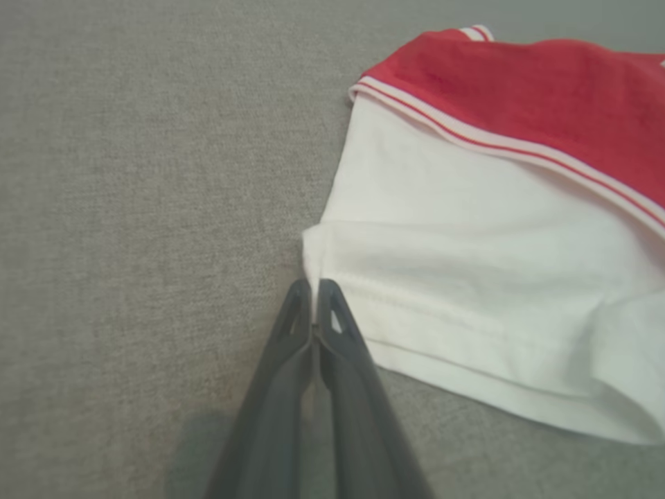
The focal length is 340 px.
Q1. For the log: distance between the garment @ (489, 242) and the spot at pixel (274, 262)? A rough figure will do.
A1. I get 7 cm.

Q2. Depth reading at the garment @ (489, 242)? A rough figure will do.
A2. I'd estimate 12 cm.

Q3. At what distance from the camera does the spot at pixel (631, 254) appear? A rough figure will do.
A3. Estimated at 12 cm.

Q4. Distance of the spot at pixel (512, 324) from the lens? A rough figure will do.
A4. Around 11 cm.

Q5. In this image, which is closer: the spot at pixel (507, 133) or the spot at pixel (274, 262)?
A5. That's the spot at pixel (274, 262).

Q6. Depth estimate for the spot at pixel (550, 248), please. A rough figure will do.
A6. The camera is 12 cm from the spot at pixel (550, 248).

Q7. Could you estimate how far the spot at pixel (176, 192) is from the camera? A rough figure will do.
A7. 11 cm.

Q8. what is distance of the spot at pixel (542, 340) to the camera
A rough figure will do.
A8. Close to 11 cm.

